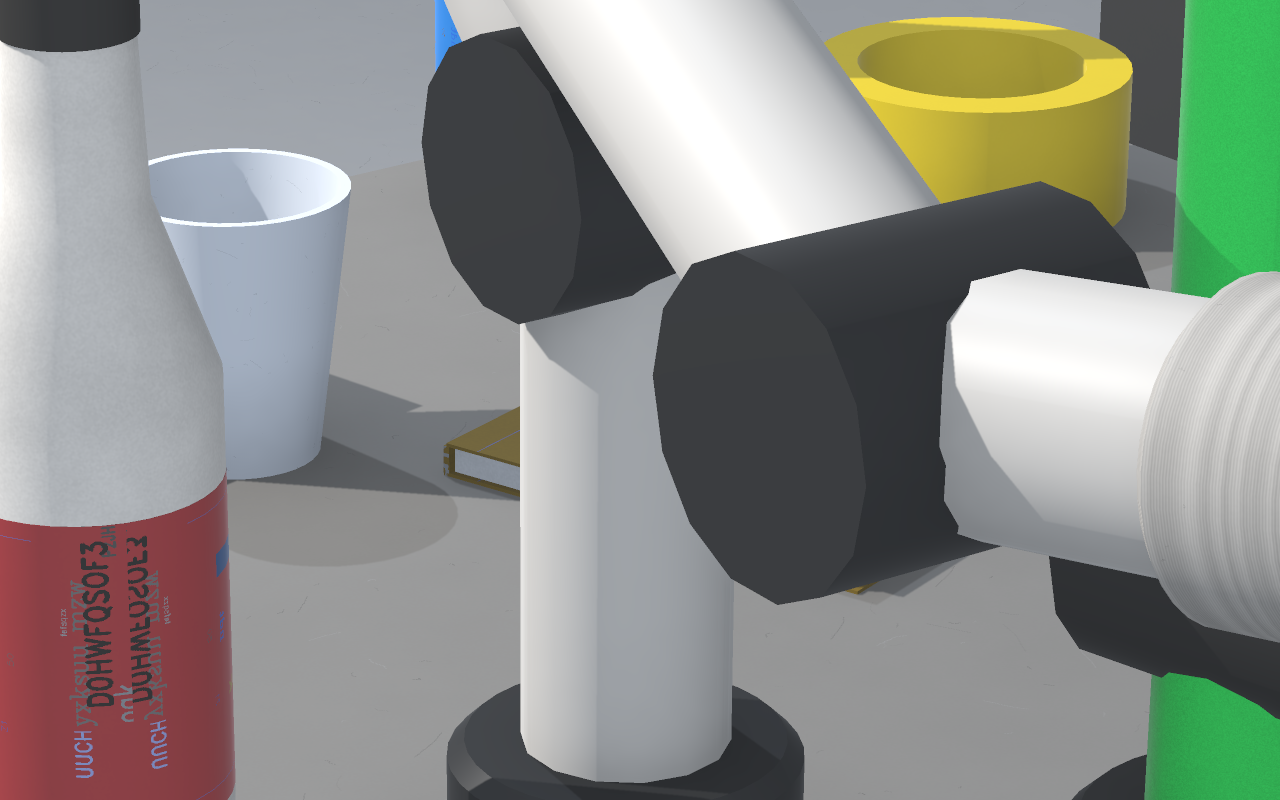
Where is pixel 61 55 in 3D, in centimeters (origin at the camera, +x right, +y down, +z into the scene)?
(-11.8, -7.0, 88.9)

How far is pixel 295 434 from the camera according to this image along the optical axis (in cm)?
123.3

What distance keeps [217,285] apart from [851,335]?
492mm

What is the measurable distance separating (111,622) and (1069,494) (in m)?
0.27

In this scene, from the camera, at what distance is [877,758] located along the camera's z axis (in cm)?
107.1

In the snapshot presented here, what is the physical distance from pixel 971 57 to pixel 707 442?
72.9 cm

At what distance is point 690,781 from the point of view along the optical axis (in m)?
0.98

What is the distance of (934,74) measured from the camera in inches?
58.35

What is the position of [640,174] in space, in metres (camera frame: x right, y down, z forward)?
(0.000, -0.042, 0.819)

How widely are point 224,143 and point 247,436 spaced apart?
9.548 feet

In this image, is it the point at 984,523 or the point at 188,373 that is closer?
the point at 984,523

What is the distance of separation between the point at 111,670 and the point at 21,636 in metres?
0.02

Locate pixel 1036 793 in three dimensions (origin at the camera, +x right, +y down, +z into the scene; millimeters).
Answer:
(96, 95, 1054)

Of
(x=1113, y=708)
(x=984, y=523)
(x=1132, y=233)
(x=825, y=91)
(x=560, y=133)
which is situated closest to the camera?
(x=984, y=523)

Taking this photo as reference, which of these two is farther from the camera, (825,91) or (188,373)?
(188,373)

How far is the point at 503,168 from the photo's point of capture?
0.93 meters

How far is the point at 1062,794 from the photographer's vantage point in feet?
3.46

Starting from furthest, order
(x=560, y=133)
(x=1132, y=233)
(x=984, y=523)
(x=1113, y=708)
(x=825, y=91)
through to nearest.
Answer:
(x=1132, y=233) > (x=1113, y=708) > (x=560, y=133) > (x=825, y=91) > (x=984, y=523)

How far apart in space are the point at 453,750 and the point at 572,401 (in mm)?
99

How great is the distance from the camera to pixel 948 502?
0.74m

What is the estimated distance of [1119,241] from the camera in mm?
770

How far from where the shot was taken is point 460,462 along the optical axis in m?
1.23

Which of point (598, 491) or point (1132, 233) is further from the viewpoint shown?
point (1132, 233)
